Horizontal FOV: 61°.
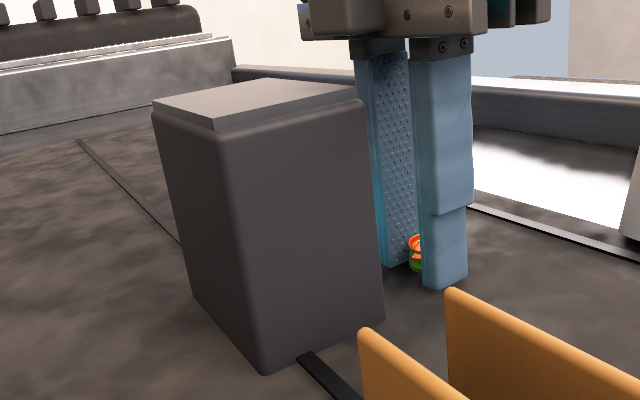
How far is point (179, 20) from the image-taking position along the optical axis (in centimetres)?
121.8

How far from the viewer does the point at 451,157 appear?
0.259 m

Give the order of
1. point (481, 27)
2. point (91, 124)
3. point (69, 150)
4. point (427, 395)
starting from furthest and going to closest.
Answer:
point (91, 124)
point (69, 150)
point (481, 27)
point (427, 395)

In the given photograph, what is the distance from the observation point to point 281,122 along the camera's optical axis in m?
0.214

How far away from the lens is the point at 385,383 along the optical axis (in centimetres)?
16.8

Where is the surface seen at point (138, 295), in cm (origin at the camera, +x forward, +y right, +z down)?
(32.7, -10.9, 5.8)

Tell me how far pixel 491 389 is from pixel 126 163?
0.566 metres

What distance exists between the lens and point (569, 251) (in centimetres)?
31.0

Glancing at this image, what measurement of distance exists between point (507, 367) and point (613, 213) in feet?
0.814

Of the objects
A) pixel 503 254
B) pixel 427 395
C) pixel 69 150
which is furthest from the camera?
pixel 69 150

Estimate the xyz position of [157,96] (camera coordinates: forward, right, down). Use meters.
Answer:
(1.177, -0.353, -0.225)

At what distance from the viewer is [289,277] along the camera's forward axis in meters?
0.232

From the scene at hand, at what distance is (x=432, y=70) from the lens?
24.0cm

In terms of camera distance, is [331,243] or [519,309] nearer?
[331,243]

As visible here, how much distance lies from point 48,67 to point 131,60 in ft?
0.521

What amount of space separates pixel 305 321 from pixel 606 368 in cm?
12.9

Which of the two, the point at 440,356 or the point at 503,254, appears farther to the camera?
the point at 503,254

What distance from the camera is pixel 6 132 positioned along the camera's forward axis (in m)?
1.048

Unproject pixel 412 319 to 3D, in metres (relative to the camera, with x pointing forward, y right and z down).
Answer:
(0.266, 0.045, 0.059)

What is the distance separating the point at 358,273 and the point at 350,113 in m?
0.074

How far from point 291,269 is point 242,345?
1.91 inches

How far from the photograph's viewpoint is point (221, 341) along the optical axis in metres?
0.269

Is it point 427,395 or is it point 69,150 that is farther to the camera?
point 69,150
